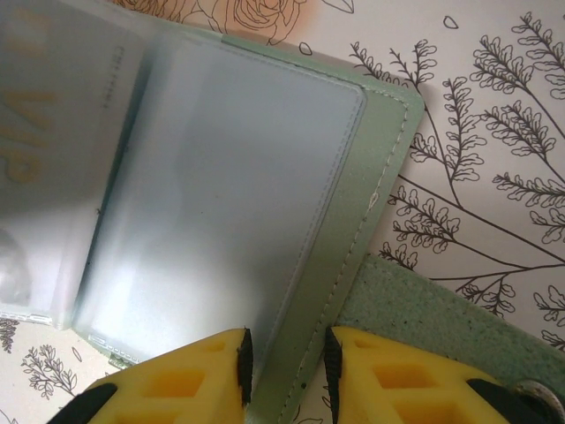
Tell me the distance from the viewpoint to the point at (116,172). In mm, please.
Approx. 103 millimeters.
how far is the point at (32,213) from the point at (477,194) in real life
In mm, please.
Approx. 122 millimeters.
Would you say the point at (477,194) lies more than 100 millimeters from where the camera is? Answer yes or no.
No.
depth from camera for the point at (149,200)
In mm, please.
Approx. 101 millimeters.
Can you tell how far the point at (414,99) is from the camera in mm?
Approx. 89 millimeters.
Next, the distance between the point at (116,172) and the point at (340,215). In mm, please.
Approx. 68 millimeters.
